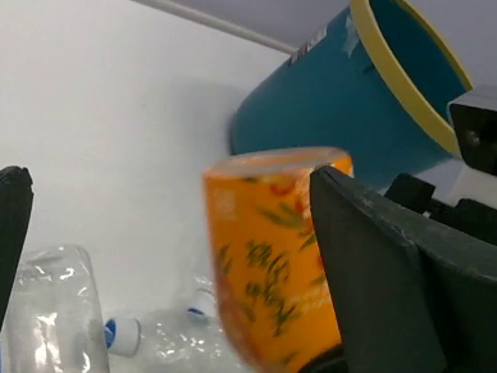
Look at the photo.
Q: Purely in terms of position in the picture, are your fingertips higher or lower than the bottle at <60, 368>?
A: Higher.
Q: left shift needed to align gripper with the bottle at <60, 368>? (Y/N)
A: Y.
